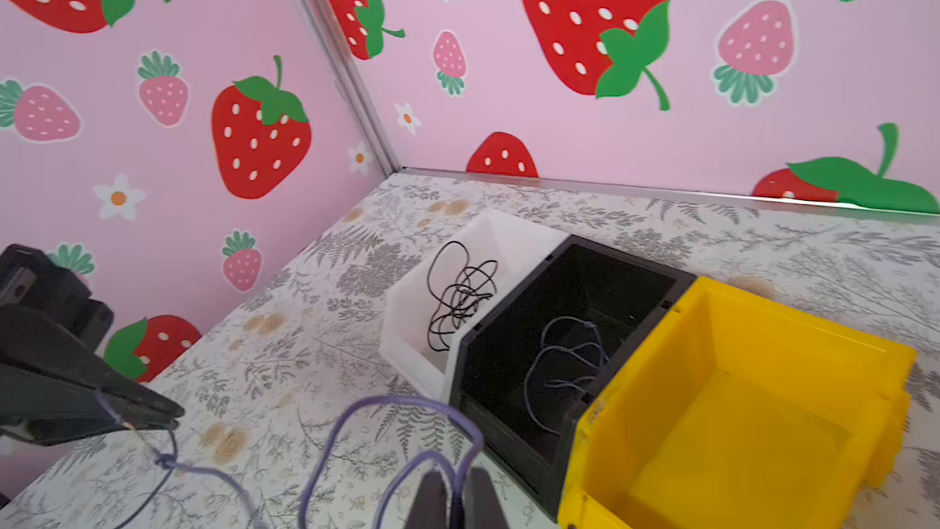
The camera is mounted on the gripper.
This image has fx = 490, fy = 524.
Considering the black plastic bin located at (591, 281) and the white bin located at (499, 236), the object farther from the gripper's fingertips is the white bin.
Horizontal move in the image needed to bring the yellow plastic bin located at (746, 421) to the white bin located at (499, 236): left.
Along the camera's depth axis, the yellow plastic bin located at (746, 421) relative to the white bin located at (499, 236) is closer.
